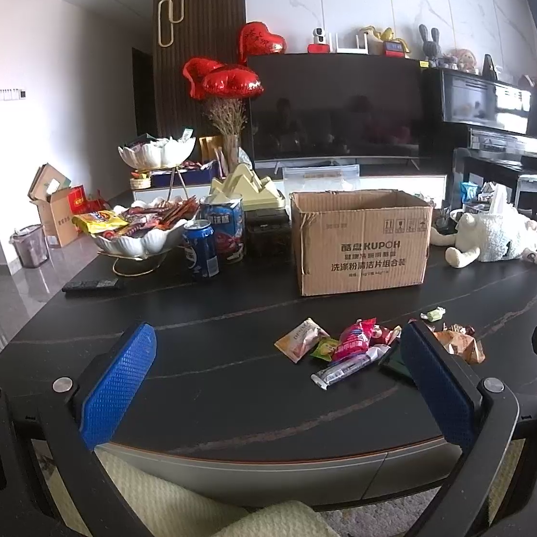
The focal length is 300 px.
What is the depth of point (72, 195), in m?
2.058
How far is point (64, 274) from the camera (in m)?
1.489
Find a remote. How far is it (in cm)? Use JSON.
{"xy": [111, 283], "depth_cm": 54.6}
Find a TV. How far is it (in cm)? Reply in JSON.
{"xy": [322, 105], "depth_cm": 173.8}
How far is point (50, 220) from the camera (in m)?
1.823
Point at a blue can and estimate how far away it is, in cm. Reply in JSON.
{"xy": [199, 233], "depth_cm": 53.9}
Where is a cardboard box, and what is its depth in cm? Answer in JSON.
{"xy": [352, 240], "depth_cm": 45.7}
